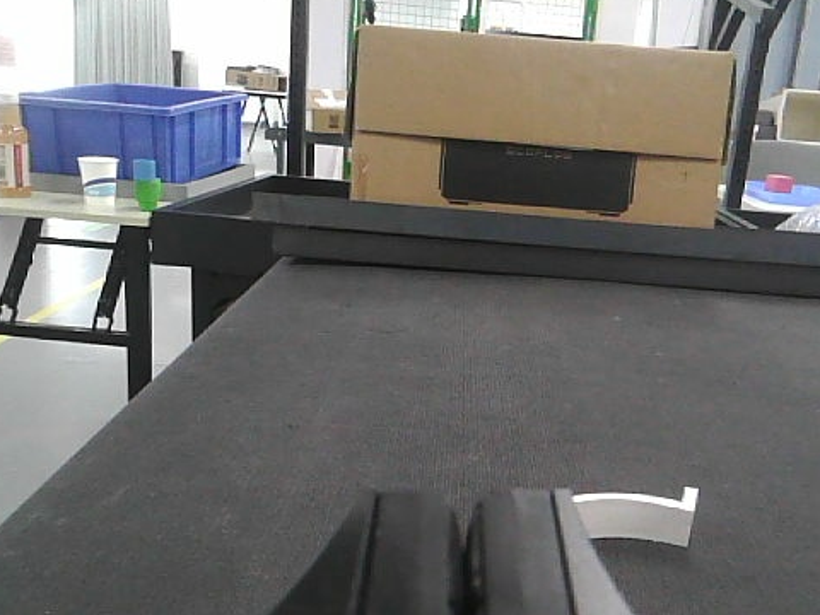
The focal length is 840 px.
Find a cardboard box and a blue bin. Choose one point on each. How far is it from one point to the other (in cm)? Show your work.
Cardboard box: pixel (537, 111), depth ≈ 100.7 cm
Blue bin: pixel (135, 127), depth ≈ 152.3 cm
Gap in the image plane ≈ 67.3 cm
Depth gap = 152.3 - 100.7 = 51.6 cm
Distance = sqrt(gap in the image plane^2 + depth gap^2) = sqrt(67.3^2 + 51.6^2) = 84.8 cm
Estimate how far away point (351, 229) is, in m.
1.011
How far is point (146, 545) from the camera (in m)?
0.425
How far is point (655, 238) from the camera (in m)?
1.019
